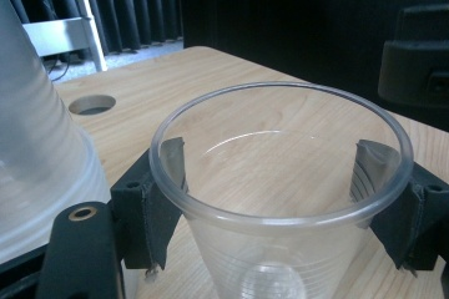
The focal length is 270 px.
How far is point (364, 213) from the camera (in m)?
0.063
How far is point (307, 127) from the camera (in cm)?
12.7
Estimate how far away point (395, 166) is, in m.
0.076
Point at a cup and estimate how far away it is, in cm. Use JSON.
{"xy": [302, 233], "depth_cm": 6.2}
